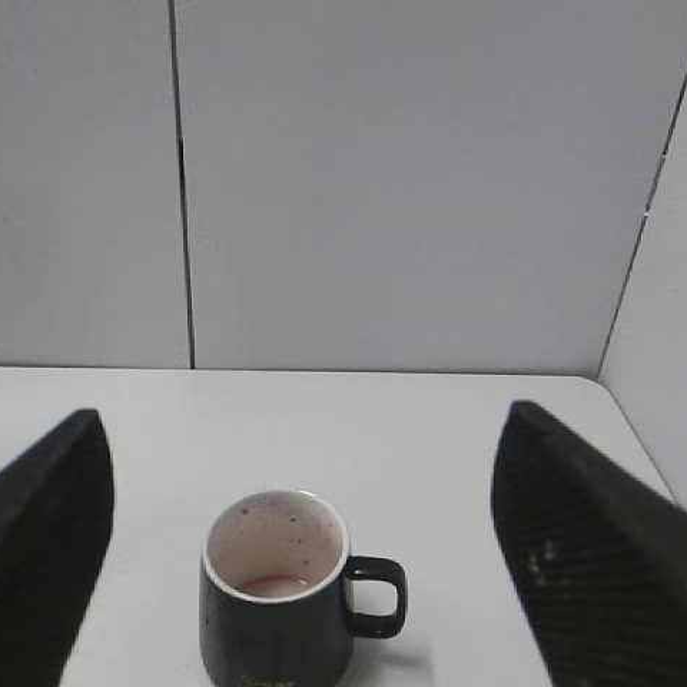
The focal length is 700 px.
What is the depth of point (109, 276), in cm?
61.4
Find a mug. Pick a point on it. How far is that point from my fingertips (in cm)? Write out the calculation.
Where the fingertips would meet: at (308, 464), depth ~ 12.1 cm
Mug: at (278, 621), depth ~ 34.6 cm
Forward = object depth - fingertip depth = 34.6 - 12.1 = 22.5 cm
Right of the fingertips ~ -1.7 cm
Down from the fingertips ~ 12.3 cm
Total distance = sqrt(forward**2 + right**2 + down**2) = sqrt(22.5**2 + (-1.7)**2 + 12.3**2) = 25.7 cm
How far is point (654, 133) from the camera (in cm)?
56.2
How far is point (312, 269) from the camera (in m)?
0.61
